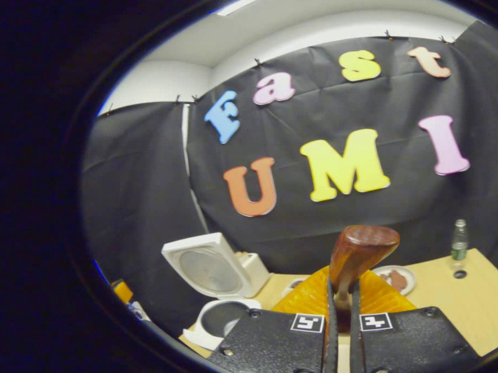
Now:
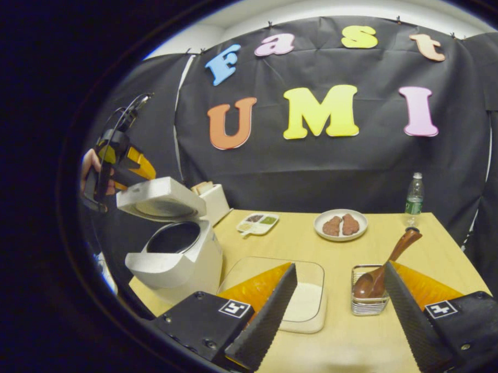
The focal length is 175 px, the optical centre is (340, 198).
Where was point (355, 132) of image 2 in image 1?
[386, 183]
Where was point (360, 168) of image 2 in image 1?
[399, 220]
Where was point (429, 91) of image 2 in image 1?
[449, 118]
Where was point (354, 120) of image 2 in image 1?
[383, 169]
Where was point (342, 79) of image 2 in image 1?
[357, 122]
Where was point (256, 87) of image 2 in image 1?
[268, 144]
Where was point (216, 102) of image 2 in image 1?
[230, 163]
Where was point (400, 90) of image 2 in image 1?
[420, 124]
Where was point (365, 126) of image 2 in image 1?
[395, 174]
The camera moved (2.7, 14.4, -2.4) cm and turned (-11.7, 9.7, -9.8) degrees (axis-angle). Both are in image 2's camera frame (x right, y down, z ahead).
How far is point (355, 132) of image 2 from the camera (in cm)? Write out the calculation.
Same point in image 1: (386, 183)
Lens distortion: too large to triangulate
Depth by eye ≈ 75.8 cm
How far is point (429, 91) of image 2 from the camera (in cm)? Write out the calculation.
Same point in image 1: (449, 118)
Lens distortion: too large to triangulate
Depth by eye ≈ 64.6 cm
